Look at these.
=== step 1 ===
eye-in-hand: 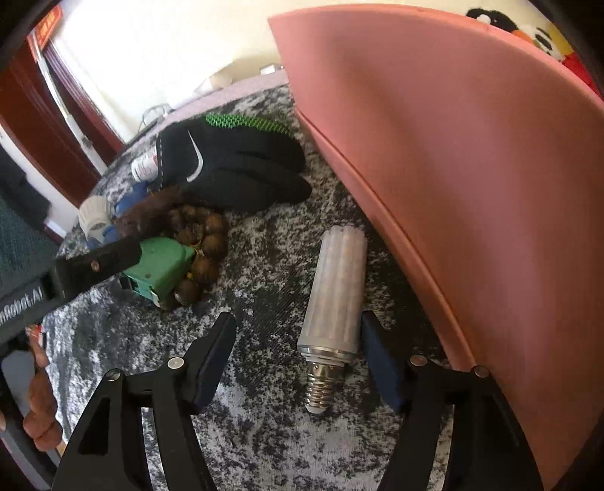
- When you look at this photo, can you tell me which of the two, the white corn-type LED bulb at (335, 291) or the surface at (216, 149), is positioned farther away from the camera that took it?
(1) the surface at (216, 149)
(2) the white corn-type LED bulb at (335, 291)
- (1) the surface at (216, 149)
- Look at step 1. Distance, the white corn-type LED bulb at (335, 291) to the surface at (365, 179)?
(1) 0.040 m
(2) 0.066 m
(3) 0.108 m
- (2) 0.066 m
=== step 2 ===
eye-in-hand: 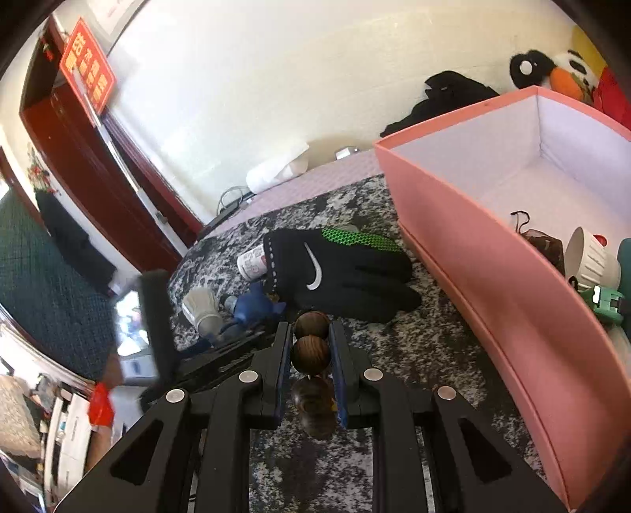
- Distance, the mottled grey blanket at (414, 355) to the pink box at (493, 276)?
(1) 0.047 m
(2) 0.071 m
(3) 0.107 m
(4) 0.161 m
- (3) 0.107 m
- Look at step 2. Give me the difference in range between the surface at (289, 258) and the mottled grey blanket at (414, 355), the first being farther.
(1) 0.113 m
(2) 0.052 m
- (1) 0.113 m
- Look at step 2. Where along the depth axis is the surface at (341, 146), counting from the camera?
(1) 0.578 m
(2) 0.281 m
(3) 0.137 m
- (1) 0.578 m
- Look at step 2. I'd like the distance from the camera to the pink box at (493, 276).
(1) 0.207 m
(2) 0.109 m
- (2) 0.109 m
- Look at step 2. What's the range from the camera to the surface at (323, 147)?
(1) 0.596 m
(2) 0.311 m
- (1) 0.596 m
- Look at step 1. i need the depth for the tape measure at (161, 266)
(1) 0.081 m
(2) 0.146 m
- (2) 0.146 m
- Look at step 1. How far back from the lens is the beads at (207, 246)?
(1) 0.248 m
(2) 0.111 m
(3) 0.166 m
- (3) 0.166 m
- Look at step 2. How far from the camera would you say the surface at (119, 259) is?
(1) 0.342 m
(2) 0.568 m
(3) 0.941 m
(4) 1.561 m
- (4) 1.561 m
